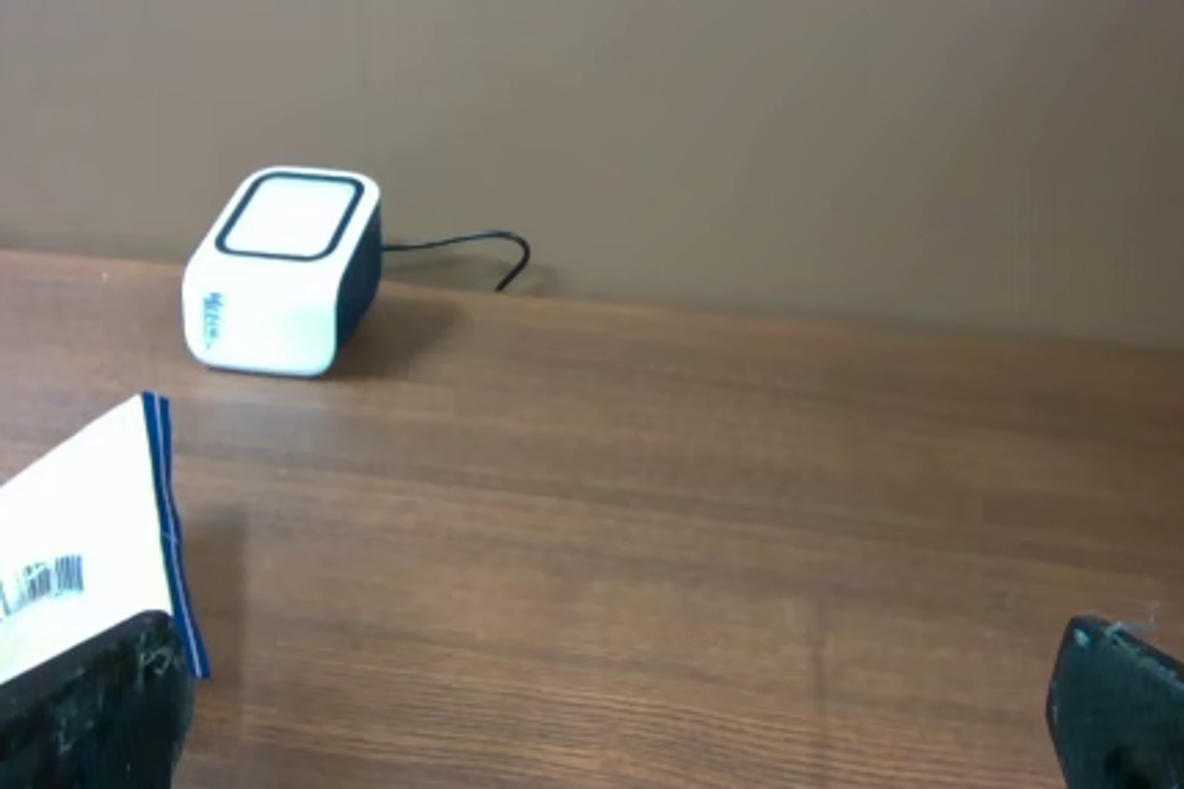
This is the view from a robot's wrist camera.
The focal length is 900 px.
> the white barcode scanner at (282, 277) how wide
(Unit: millimetres)
Measured across, the white barcode scanner at (282, 277) comes to 107 mm.
> Of the two, the white barcode scanner at (282, 277) and the printed barcode at (42, 580), which is closest to the camera?
Weighing the white barcode scanner at (282, 277) against the printed barcode at (42, 580) for camera distance, the nearer is the printed barcode.
